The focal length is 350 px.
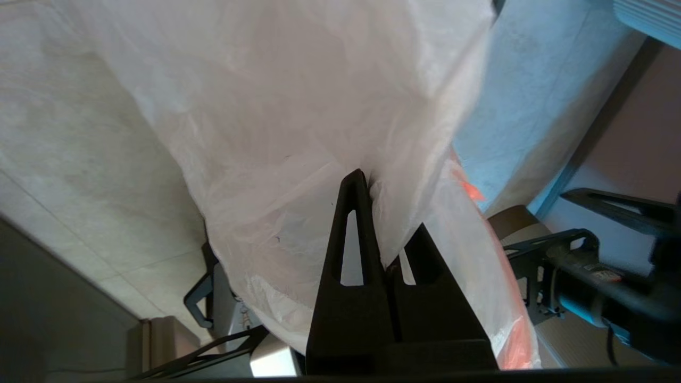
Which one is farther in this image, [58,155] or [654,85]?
[654,85]

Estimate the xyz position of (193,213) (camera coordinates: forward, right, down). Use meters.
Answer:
(0.766, -0.323, 0.041)

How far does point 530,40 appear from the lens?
74.3cm

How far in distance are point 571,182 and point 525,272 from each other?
0.835m

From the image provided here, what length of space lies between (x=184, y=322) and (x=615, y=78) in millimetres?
1393

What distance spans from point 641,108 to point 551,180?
13.58 inches

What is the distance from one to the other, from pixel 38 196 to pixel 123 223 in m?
0.146

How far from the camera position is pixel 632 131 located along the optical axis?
0.941m

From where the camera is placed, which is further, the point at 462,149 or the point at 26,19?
the point at 462,149

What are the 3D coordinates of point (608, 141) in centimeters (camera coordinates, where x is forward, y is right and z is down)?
(100.8, 78.9, -15.8)

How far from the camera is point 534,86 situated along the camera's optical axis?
84.6 cm

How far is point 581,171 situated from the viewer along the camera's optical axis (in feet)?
3.663

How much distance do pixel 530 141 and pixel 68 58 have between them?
1.072 m

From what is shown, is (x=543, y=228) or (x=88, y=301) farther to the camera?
(x=543, y=228)

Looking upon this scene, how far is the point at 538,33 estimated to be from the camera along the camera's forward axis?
73.9cm

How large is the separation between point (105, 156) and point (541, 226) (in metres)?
1.289

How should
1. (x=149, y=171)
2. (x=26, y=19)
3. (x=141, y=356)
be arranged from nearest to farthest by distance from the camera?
(x=26, y=19), (x=149, y=171), (x=141, y=356)

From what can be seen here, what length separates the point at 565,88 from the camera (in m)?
0.885

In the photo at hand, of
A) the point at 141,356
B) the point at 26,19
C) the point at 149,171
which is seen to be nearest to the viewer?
the point at 26,19

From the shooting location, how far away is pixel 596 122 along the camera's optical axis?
102.6cm

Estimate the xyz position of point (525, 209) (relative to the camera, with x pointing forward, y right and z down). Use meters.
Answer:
(1.255, 0.677, 0.051)

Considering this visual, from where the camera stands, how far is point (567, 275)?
493 mm

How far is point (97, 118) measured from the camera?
568mm
